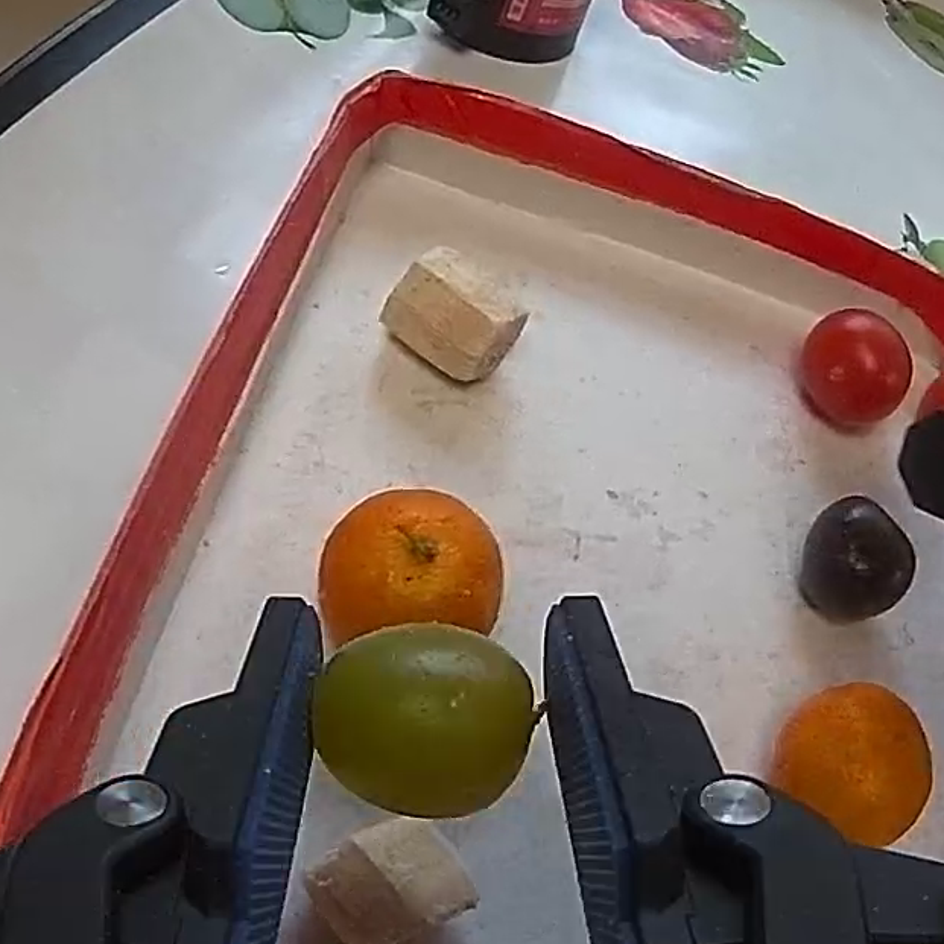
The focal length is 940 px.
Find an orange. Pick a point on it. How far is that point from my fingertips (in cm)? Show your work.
Where the fingertips would meet: at (425, 627), depth ≈ 13.1 cm
Orange: at (412, 567), depth ≈ 15.9 cm
Ahead = object depth − fingertip depth = 15.9 − 13.1 = 2.8 cm
Right of the fingertips ≈ -0.2 cm
Down from the fingertips ≈ -0.3 cm
Total distance = √(ahead² + right² + down²) = √(2.8² + (-0.2)² + (-0.3)²) = 2.8 cm
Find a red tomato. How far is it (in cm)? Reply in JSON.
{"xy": [850, 364], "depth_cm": 22.5}
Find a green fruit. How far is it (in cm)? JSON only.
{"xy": [420, 716], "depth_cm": 10.5}
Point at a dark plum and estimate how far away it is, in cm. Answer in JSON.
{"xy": [859, 551], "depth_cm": 19.0}
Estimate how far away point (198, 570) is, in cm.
17.9
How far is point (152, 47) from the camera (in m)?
0.25
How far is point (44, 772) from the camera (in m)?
0.13
